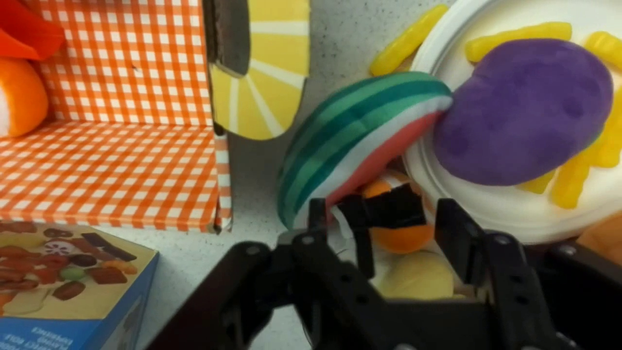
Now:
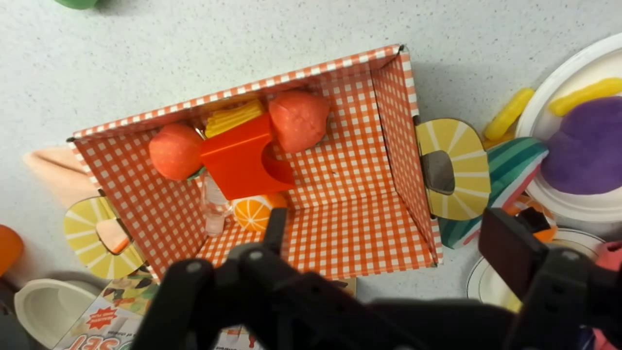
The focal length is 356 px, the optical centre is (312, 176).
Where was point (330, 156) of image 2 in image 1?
[131, 36]
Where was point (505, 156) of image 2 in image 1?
[379, 85]
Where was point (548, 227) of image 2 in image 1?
[423, 222]
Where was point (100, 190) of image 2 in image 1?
out of view
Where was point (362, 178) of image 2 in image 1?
[178, 89]
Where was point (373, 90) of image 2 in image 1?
out of view
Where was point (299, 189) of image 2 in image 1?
[79, 85]
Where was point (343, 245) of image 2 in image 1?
[93, 173]
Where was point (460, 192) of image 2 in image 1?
[259, 71]
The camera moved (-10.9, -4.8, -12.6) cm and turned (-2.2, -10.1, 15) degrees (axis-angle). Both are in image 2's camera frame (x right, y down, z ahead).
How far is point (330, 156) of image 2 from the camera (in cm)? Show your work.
In image 1: (131, 36)
Lens distortion: small
Without the rotation = (131, 36) rotated by (2.2, 10.1, -15) degrees = (173, 72)
Shift in x = 173 - 330 = -157 px
Pixels from centre = 173 - 312 = -139 px
Depth = (focal length · move right - pixels from centre · move ahead) / shift = (356 · (-10.9) - (-139) · (-12.6)) / (-157) = (-3880.4 - 1751.4) / (-157) = -5631.8 / (-157) = 35.9 cm
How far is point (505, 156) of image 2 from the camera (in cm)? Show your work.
In image 1: (379, 85)
Lens distortion: small
Without the rotation = (379, 85) rotated by (2.2, 10.1, -15) degrees = (418, 42)
Shift in y = 42 - 156 = -114 px
Pixels from centre = 42 - 176 = -134 px
Depth = (focal length · move down - pixels from centre · move ahead) / shift = (356 · (-4.8) - (-134) · (-12.6)) / (-114) = (-1708.8 - 1688.4) / (-114) = -3397.2 / (-114) = 29.8 cm
